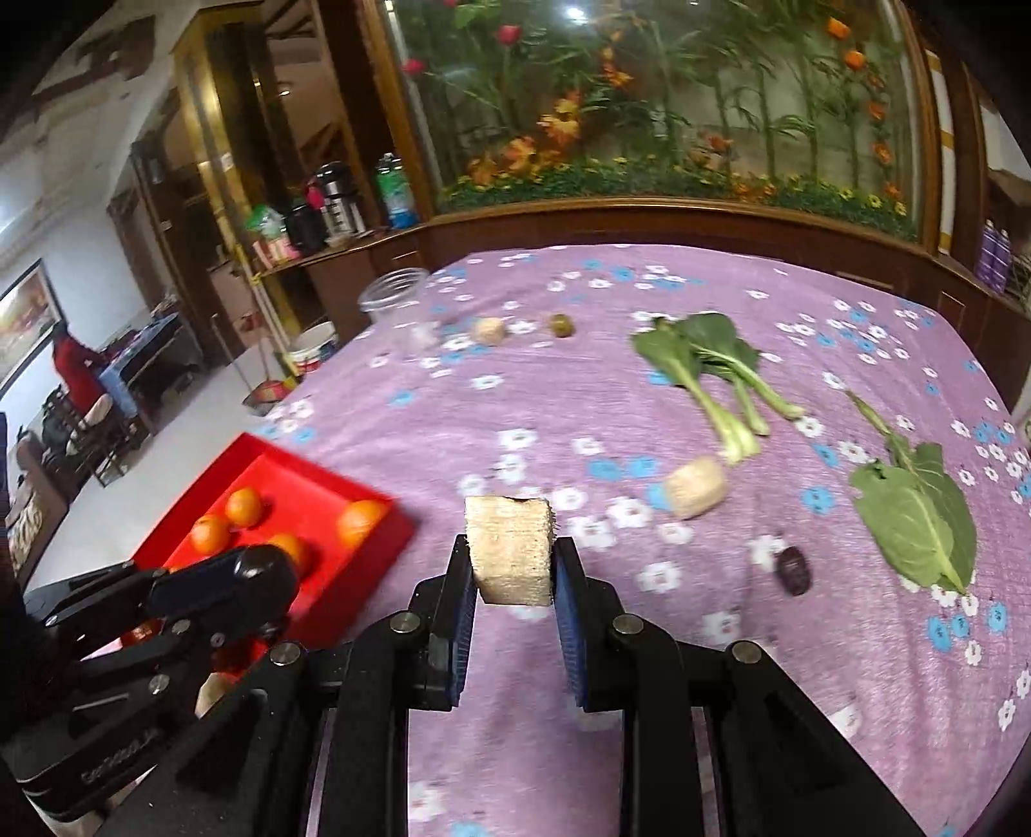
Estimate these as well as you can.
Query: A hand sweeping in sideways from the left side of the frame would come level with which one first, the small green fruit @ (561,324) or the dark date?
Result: the small green fruit
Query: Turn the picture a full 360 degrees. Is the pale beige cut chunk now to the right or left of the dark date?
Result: left
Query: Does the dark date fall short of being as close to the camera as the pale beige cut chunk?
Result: yes
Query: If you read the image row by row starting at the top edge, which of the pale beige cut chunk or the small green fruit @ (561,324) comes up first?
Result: the small green fruit
